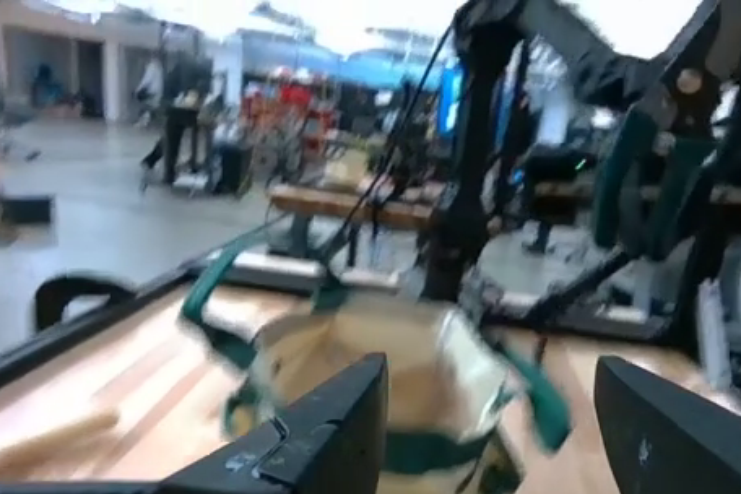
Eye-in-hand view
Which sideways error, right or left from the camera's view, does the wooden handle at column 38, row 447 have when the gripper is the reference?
left
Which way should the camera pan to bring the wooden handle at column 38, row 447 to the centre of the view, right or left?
left
